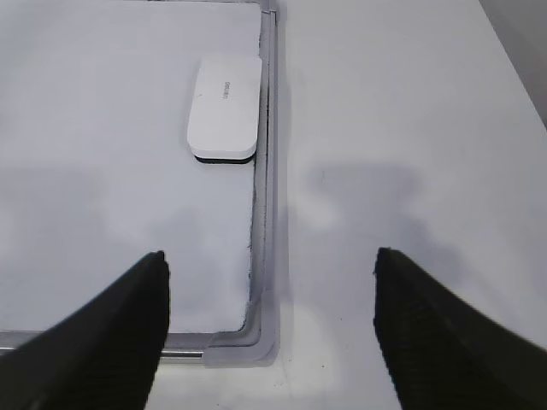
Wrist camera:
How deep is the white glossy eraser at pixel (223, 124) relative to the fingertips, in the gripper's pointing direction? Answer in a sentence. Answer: The gripper's remaining advance to be level with the white glossy eraser at pixel (223, 124) is 262 mm.
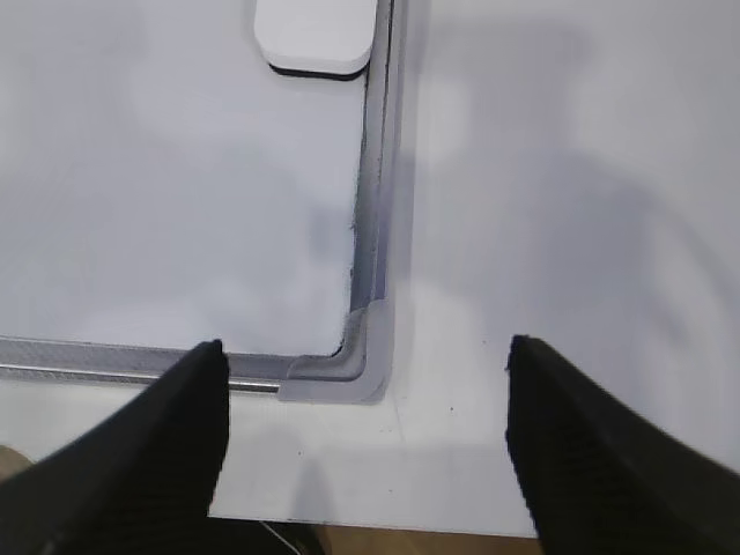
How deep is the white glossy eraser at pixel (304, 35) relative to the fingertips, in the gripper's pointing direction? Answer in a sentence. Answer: The gripper's remaining advance to be level with the white glossy eraser at pixel (304, 35) is 213 mm.
